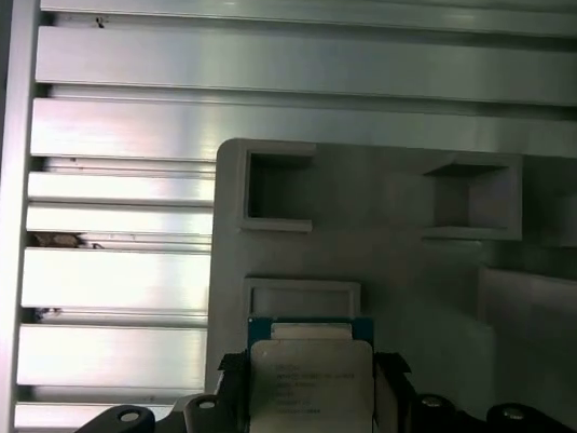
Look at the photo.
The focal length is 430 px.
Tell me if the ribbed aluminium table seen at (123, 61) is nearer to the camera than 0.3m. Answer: Yes
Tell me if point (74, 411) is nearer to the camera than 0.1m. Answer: No
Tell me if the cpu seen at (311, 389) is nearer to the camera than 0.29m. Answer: Yes
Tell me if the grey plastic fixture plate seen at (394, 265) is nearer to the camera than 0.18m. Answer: No
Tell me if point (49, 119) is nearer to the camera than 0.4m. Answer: Yes
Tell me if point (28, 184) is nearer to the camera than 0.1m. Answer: No
